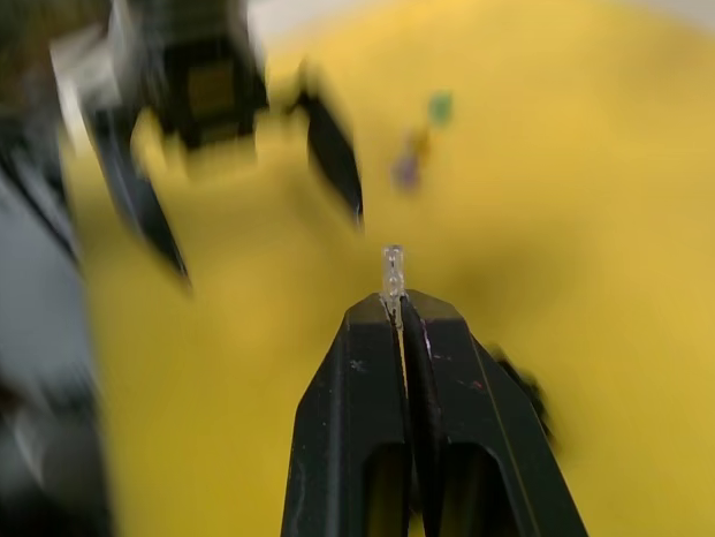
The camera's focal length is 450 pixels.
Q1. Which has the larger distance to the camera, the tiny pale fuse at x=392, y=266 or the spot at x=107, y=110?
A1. spot at x=107, y=110

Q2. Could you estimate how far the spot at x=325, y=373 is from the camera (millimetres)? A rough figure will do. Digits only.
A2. 70

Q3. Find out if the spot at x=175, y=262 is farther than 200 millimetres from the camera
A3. No.

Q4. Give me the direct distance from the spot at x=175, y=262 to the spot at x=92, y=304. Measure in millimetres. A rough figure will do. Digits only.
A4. 173

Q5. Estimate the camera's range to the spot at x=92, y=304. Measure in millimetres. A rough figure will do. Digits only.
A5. 299

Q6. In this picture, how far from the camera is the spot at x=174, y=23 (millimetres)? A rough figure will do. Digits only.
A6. 163

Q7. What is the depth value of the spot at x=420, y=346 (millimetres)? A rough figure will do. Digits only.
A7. 73

